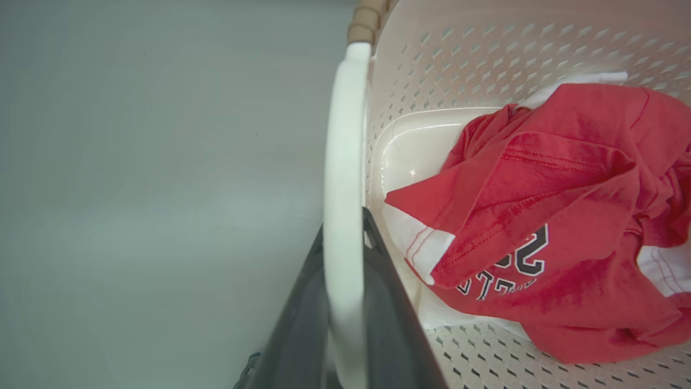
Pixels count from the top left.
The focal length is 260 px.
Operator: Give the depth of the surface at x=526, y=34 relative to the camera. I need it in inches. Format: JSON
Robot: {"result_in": 6.5}
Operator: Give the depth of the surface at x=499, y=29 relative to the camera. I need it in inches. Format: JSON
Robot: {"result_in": 6.3}
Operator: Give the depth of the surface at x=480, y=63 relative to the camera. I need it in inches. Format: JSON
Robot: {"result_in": 7.3}
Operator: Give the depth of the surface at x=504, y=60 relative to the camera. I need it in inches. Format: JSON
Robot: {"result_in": 7.3}
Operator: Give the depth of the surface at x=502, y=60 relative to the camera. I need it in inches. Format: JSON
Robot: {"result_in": 7.2}
